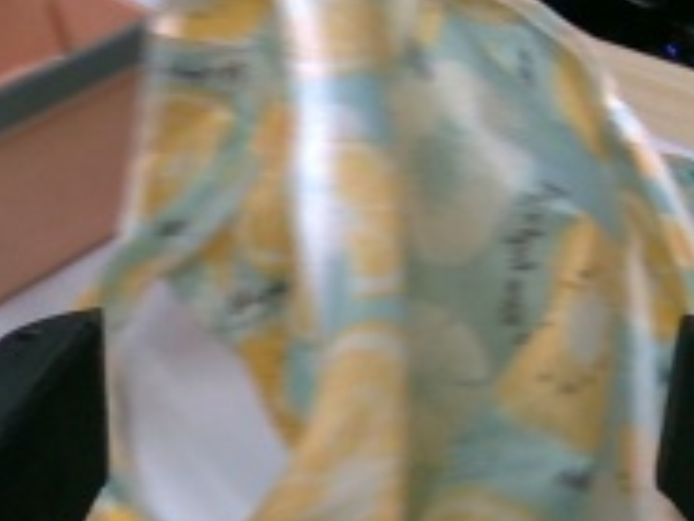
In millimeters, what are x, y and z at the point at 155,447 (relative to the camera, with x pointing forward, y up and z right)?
(259, -61, -62)

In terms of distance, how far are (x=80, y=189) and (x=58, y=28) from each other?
0.181 metres

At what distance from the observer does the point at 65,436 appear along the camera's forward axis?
80mm

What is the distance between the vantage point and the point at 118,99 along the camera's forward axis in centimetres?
32.0

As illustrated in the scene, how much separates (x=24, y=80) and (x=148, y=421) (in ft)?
0.421

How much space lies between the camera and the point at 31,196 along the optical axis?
12.28 inches

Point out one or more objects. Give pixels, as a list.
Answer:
- bag [392, 316]

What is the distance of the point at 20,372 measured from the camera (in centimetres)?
7.8

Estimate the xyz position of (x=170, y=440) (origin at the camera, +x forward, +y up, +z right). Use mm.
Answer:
(261, -59, -58)

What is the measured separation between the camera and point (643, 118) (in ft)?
1.412

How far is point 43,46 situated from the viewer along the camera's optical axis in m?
0.467

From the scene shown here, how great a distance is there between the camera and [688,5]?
1561mm

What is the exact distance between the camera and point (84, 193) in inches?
12.91
